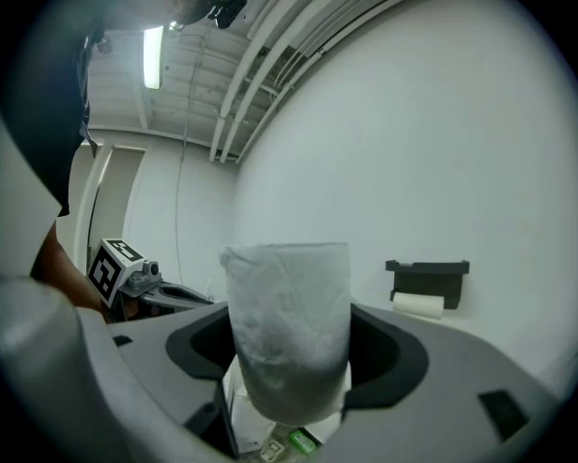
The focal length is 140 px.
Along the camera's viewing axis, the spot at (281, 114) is 3.7 ft out.
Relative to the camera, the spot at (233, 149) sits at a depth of 6.7 ft.
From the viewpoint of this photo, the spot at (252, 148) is 5.7 ft away.
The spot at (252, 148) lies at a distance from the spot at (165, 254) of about 6.1 ft.
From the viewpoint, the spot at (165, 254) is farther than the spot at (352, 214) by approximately 3.6 ft.
